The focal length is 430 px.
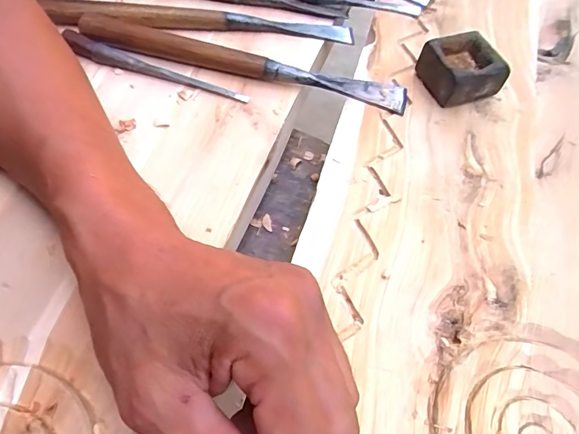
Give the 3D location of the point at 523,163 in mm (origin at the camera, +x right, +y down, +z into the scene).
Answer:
(160, -37, 292)

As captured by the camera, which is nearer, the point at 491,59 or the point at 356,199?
the point at 356,199

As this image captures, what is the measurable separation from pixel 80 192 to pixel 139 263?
0.156ft

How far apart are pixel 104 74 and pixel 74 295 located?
0.174 meters

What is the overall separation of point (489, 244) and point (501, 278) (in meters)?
0.022

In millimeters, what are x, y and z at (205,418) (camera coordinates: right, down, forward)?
(-31, 74, 156)

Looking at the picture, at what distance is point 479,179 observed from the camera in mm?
285

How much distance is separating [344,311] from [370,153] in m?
0.114

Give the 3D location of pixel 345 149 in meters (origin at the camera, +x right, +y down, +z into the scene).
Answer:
(0.038, -0.046, 0.290)

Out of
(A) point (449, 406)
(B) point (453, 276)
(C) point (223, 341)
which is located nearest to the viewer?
(C) point (223, 341)

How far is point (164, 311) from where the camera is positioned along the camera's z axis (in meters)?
0.158

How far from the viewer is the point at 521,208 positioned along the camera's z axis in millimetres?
274

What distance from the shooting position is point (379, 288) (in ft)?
0.789

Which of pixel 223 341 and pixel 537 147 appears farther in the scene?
pixel 537 147

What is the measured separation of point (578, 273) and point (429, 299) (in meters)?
0.096

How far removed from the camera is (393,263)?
248 millimetres

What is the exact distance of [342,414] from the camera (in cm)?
16.3

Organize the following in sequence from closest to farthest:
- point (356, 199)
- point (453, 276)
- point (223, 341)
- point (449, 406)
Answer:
point (223, 341) < point (449, 406) < point (453, 276) < point (356, 199)

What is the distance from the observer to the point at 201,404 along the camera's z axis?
0.515ft

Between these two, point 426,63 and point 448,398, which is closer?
point 448,398

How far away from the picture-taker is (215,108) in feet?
1.011

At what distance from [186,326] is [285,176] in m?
0.222

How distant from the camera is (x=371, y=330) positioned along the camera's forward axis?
22.7 centimetres
